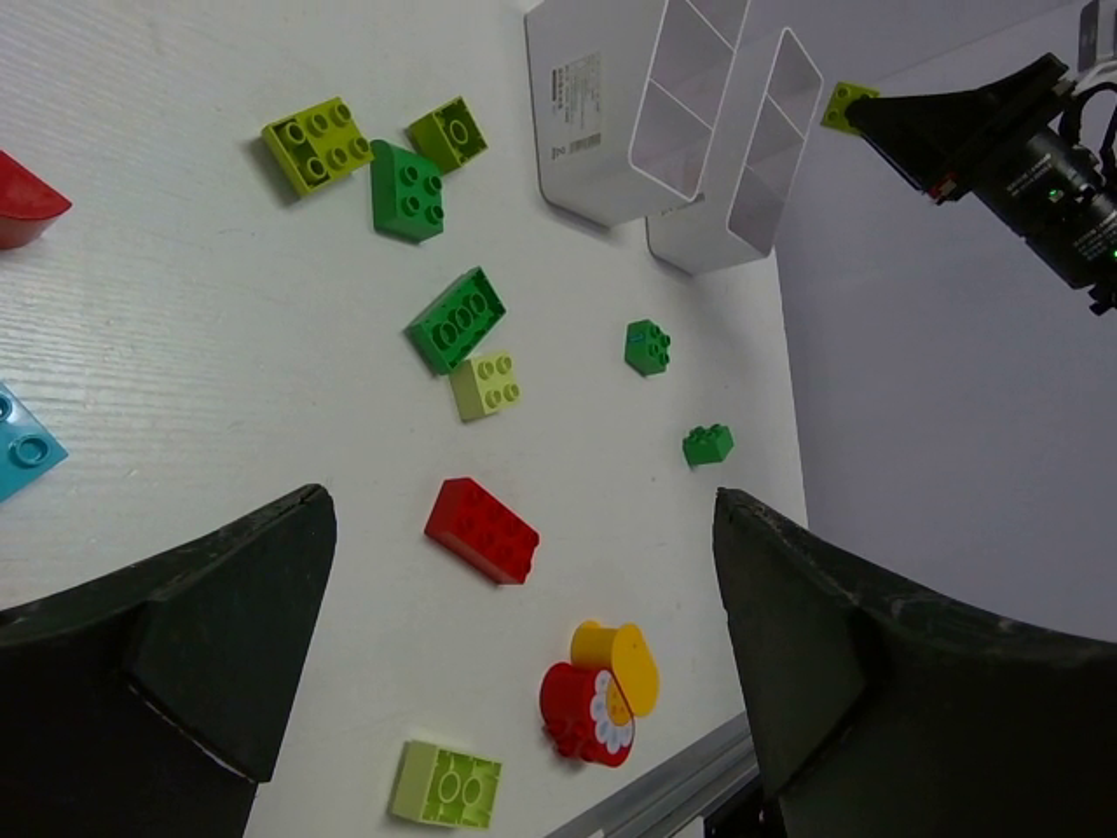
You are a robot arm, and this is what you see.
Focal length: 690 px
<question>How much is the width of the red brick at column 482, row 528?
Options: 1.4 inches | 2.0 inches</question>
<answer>1.4 inches</answer>
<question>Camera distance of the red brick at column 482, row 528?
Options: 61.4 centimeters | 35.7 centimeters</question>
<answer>35.7 centimeters</answer>
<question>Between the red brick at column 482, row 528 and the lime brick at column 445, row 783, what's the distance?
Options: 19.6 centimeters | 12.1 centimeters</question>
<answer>12.1 centimeters</answer>
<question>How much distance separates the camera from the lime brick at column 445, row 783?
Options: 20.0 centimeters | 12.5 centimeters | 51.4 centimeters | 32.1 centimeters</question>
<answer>32.1 centimeters</answer>
